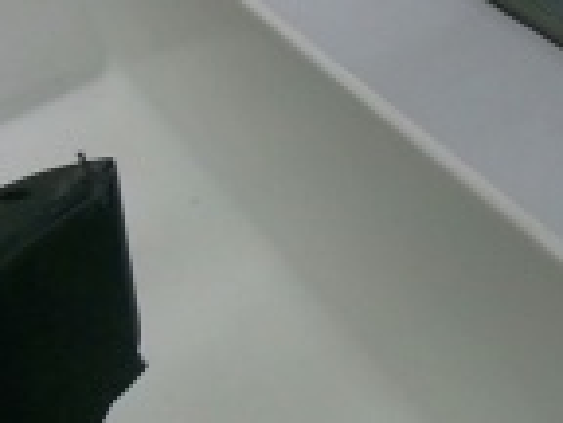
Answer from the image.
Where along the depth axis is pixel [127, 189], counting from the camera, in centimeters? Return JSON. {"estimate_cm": 28.2}
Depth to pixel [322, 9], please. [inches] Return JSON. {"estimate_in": 13.6}
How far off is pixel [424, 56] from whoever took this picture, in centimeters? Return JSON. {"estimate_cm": 31.2}
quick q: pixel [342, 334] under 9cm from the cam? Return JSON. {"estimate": false}
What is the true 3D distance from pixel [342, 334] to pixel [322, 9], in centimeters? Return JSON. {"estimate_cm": 16.5}
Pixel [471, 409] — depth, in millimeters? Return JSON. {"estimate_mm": 174}
